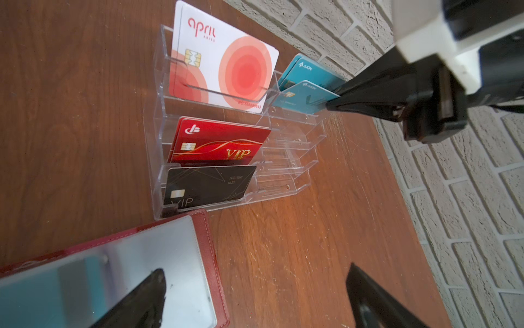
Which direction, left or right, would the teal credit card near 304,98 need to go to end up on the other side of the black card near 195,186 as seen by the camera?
left

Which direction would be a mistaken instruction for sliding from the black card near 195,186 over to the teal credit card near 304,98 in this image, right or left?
left

